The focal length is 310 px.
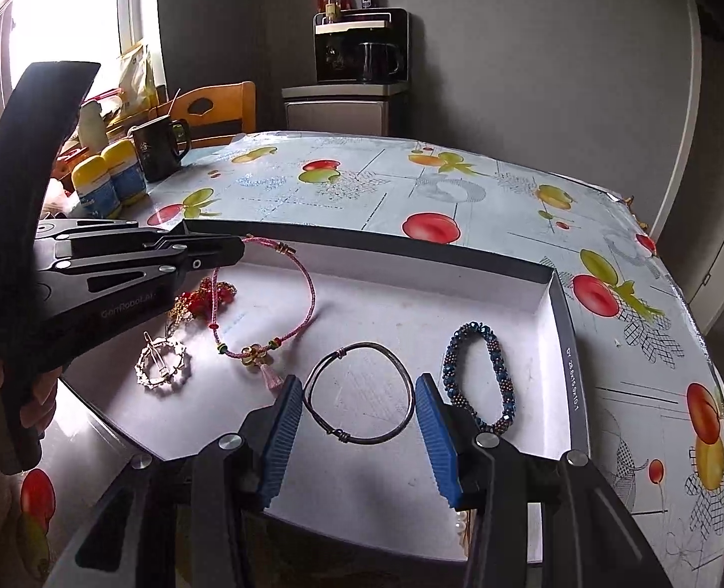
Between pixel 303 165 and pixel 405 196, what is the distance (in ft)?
0.589

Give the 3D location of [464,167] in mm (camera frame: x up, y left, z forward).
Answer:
(191, -153, 417)

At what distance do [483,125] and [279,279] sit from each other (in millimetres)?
1240

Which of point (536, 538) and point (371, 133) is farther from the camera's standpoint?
point (371, 133)

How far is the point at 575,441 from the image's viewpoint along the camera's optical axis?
99 millimetres

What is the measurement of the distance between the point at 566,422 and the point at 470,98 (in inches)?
51.26

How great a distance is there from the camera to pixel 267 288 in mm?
217

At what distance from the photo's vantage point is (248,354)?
16.7 cm

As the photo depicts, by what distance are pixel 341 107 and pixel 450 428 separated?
1.073m

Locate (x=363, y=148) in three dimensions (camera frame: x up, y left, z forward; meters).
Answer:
(0.242, -0.003, 0.473)

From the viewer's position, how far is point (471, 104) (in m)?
1.041

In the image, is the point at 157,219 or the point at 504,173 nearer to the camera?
the point at 157,219

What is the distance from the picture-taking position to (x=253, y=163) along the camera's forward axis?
1.472ft

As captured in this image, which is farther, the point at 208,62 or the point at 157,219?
the point at 208,62

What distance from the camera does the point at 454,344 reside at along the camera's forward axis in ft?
0.566

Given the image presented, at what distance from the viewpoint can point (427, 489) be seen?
11.7 cm

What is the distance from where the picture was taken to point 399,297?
208 mm
